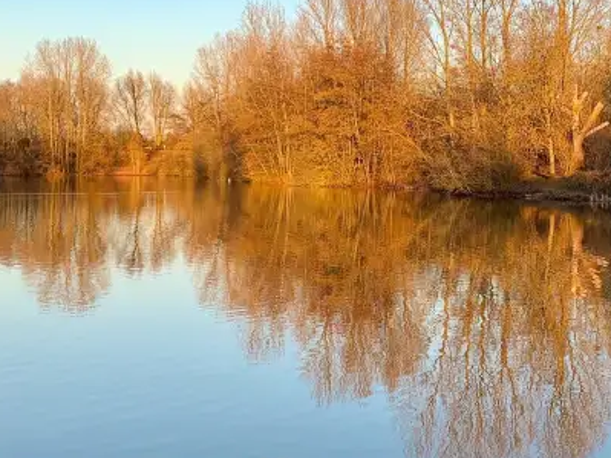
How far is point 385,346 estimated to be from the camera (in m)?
10.5

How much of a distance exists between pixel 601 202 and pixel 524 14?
903 cm

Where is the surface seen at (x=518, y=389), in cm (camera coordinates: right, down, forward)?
(212, 160, 837)

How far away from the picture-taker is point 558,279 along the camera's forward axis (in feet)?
49.6

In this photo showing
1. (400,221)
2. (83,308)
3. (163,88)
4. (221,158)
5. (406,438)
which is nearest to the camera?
(406,438)

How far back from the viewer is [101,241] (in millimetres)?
22991

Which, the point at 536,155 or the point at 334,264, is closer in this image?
the point at 334,264

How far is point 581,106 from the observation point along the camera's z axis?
3398cm

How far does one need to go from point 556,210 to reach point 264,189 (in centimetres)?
2342

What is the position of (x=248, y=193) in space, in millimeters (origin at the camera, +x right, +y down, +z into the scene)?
(-2934, -1922, 46536)

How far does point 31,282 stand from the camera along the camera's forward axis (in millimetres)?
16152

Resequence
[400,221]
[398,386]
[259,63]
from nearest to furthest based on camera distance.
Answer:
[398,386] < [400,221] < [259,63]

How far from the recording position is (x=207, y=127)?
61.5m

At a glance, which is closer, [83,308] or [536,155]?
[83,308]

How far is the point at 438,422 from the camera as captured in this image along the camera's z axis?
757cm

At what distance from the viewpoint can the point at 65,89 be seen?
6318 cm

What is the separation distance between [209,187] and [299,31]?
1247 cm

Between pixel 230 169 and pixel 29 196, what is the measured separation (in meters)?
20.0

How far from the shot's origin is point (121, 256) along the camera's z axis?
19.9 meters

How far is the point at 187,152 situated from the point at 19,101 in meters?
12.3

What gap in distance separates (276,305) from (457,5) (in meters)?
28.0

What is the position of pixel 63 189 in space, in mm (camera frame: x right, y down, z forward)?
(-13242, -2290, 49764)

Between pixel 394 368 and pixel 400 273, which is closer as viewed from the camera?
pixel 394 368
